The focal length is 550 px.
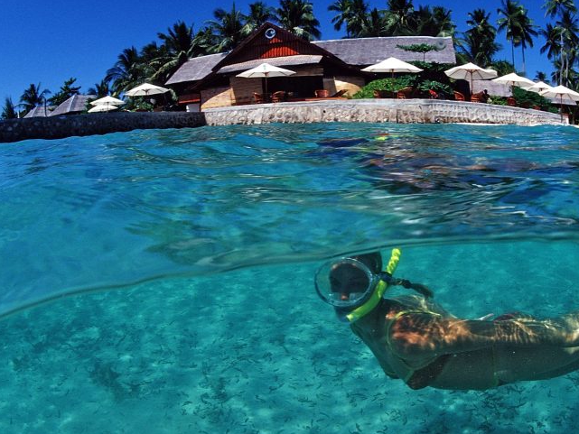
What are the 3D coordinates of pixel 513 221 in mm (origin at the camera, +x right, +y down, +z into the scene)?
(2487, 50, 6031)

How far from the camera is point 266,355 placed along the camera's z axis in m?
5.73

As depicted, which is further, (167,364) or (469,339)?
(167,364)

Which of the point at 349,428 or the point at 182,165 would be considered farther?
the point at 182,165

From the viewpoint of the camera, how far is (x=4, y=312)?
5690 millimetres

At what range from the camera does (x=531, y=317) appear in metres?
4.04

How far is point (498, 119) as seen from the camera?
75.7 feet

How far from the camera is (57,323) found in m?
6.47

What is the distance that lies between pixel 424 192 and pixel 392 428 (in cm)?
315

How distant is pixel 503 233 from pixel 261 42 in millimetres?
31517

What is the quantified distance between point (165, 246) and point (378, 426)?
273cm

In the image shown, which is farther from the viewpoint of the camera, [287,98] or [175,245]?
[287,98]

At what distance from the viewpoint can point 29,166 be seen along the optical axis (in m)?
9.00

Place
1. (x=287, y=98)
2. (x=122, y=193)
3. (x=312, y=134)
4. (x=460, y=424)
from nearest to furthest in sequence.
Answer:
(x=460, y=424), (x=122, y=193), (x=312, y=134), (x=287, y=98)

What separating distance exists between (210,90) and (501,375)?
35221mm

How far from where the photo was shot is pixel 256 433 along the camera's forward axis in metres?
4.47

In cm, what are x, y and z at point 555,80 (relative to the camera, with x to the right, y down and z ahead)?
(3277, -1684, 6706)

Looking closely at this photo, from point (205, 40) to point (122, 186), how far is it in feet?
154

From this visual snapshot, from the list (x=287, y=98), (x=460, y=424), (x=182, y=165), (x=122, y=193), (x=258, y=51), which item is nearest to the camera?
(x=460, y=424)

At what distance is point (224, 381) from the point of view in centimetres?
522

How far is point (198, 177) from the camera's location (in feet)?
25.1

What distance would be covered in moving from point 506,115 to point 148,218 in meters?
20.9

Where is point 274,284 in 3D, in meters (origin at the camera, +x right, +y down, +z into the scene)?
(-0.21, 0.94, 7.69)
